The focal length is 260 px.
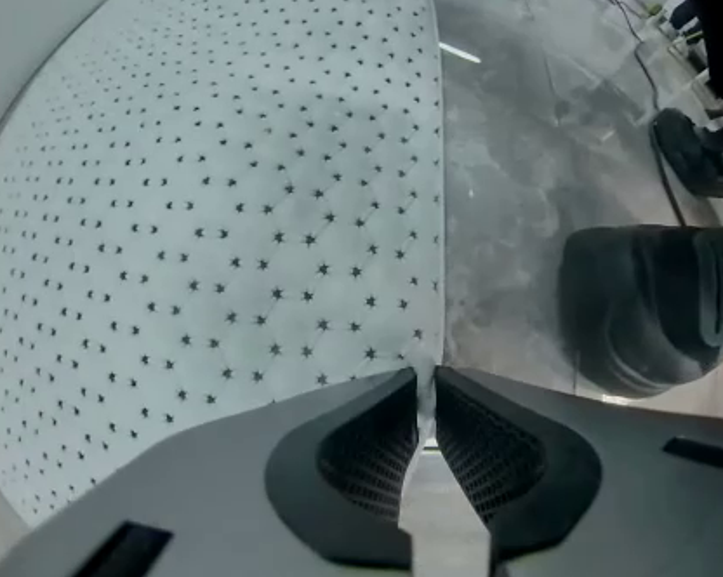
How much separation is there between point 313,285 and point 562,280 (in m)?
0.146

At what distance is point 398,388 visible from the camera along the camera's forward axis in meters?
0.095

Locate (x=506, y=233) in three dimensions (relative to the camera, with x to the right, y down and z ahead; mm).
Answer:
(84, -31, 135)

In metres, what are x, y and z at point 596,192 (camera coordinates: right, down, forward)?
(0.188, -0.073, 0.148)

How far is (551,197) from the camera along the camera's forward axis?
0.142 metres

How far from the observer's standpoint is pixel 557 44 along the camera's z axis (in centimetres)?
18.3

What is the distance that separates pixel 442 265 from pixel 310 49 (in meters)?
0.173

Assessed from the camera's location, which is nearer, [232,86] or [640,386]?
[640,386]

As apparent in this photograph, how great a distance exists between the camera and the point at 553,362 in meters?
0.126

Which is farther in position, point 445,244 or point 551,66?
point 551,66

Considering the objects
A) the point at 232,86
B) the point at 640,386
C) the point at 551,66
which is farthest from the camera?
the point at 551,66

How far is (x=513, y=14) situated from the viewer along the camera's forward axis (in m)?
0.183

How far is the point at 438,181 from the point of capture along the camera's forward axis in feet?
0.438

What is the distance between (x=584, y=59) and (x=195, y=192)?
1.511 ft

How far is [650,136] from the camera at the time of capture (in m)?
0.177

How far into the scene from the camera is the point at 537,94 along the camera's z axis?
159mm

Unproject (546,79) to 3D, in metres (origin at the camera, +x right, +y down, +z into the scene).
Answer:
(0.176, -0.206, 0.166)

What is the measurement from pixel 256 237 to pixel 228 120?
0.079 metres

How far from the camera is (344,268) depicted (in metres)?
0.131

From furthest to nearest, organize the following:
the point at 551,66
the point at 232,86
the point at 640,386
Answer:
the point at 551,66, the point at 232,86, the point at 640,386

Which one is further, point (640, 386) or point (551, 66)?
point (551, 66)

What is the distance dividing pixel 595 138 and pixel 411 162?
20.4 cm

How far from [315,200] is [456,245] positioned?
0.256 ft
